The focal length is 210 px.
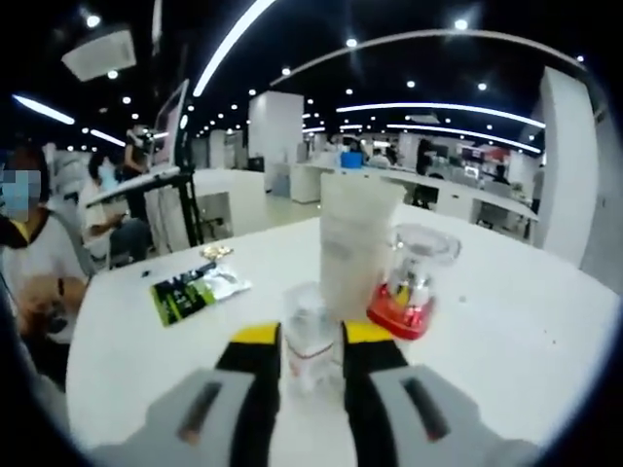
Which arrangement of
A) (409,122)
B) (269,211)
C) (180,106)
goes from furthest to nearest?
(409,122), (269,211), (180,106)

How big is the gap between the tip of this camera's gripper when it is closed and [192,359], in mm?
174

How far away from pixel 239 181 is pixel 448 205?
2.05 metres

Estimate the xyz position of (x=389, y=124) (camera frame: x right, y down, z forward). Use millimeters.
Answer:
(2313, -3211, 5118)

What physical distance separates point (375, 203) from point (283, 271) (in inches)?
10.95

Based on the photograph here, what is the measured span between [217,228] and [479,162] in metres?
4.91

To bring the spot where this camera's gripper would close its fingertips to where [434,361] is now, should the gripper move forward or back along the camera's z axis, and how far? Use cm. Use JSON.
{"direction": "forward", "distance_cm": 3.8}

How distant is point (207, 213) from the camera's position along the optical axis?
2024mm

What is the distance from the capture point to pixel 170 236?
1418 millimetres

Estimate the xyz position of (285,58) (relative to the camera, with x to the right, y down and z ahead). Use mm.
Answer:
(-454, -3016, 2563)

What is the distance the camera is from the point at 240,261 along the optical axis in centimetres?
38.4

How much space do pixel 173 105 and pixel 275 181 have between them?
387.7cm

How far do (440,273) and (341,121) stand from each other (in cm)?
598.0

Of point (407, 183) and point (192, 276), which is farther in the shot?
point (407, 183)

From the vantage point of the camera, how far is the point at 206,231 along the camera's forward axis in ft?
6.70

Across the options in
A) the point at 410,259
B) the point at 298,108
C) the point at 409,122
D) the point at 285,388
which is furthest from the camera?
the point at 409,122

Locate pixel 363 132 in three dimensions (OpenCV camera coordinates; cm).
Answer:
(155.3, -298.7, 546.8)

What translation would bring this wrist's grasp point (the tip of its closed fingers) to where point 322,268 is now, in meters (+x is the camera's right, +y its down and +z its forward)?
(-0.004, -0.030, 0.014)

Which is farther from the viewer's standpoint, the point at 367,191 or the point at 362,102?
the point at 362,102

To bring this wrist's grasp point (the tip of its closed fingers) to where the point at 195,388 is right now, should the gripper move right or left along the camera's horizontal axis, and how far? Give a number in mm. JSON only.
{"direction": "left", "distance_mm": 52}

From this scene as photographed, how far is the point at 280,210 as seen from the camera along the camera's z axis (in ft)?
10.74

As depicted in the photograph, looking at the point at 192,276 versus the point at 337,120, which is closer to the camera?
the point at 192,276

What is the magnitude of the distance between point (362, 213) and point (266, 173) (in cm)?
445.8

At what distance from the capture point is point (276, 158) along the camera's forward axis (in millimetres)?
4221

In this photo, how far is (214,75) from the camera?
2756 millimetres

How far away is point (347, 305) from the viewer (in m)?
0.13

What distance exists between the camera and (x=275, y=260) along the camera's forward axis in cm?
39.5
